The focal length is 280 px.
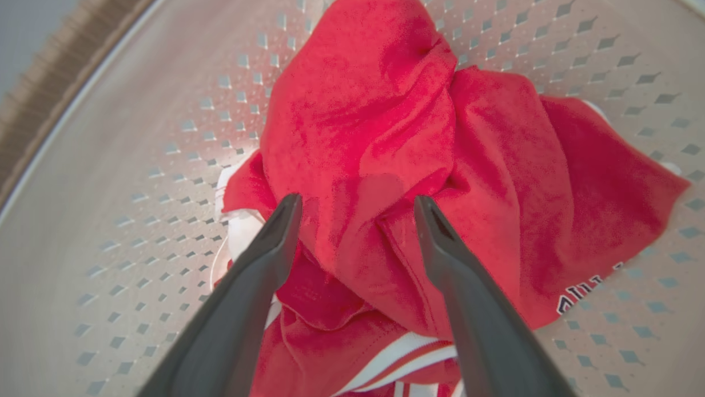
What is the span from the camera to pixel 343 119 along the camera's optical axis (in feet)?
0.47

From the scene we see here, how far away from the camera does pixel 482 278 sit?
0.234 ft

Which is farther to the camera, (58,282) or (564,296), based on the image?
(564,296)

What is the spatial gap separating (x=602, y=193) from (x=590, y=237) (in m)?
0.02

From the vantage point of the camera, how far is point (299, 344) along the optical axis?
13.5 centimetres

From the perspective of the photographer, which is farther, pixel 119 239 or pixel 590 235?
pixel 590 235

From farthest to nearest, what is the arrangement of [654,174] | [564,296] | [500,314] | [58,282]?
[564,296], [654,174], [58,282], [500,314]

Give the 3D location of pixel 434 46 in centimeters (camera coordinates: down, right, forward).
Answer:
(-8.6, 4.6, 15.4)

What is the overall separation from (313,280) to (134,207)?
0.09 m

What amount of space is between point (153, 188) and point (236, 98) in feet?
0.18

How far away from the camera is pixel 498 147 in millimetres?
143

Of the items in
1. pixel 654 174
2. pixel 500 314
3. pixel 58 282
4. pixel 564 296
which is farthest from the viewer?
pixel 564 296

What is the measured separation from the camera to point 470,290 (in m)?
0.07

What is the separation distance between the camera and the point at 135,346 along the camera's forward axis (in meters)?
0.14

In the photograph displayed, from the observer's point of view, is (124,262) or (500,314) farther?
(124,262)

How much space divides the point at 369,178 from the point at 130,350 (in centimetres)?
14.3

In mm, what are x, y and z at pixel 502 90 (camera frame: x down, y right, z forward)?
(-58, 81, 148)

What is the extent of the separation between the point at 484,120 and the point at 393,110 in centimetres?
4.9

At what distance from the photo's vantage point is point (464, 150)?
150 millimetres

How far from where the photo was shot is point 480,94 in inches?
5.93

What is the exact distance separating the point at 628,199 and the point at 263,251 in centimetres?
17.1

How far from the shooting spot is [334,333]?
0.14 m

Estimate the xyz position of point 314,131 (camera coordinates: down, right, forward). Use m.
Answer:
(-0.034, -0.019, 0.143)
